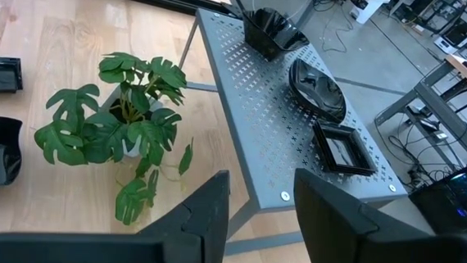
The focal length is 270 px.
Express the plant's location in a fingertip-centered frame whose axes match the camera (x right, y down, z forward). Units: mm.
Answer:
(-167, -12, 170)
